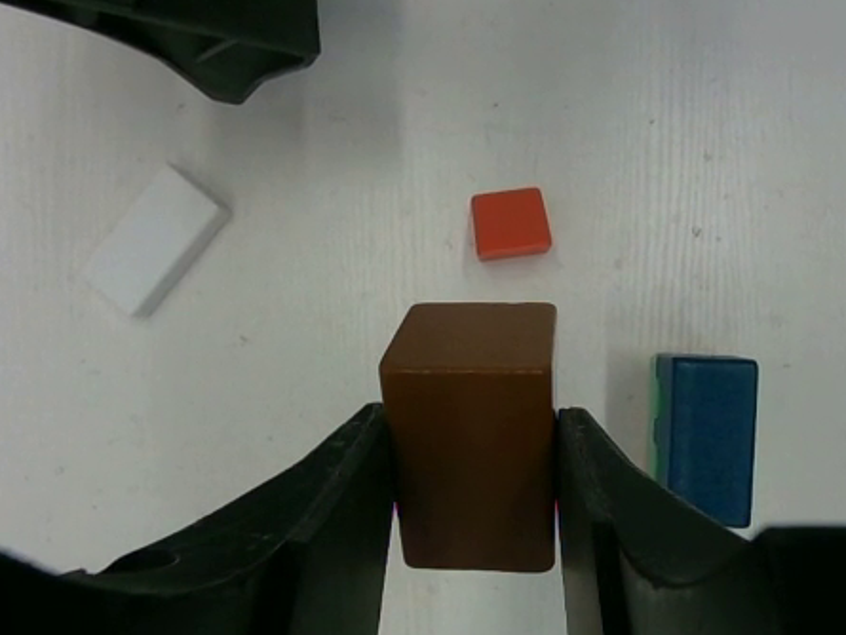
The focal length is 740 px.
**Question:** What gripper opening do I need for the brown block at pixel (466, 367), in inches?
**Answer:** I'd estimate 1 inch.

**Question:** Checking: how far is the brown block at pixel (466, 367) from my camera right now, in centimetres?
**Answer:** Depth: 13 centimetres.

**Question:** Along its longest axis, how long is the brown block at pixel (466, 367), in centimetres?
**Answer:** I make the brown block at pixel (466, 367) about 5 centimetres.

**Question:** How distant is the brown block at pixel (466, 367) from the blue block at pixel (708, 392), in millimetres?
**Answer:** roughly 152 millimetres

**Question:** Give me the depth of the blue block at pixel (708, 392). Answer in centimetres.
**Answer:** The camera is 26 centimetres from the blue block at pixel (708, 392).

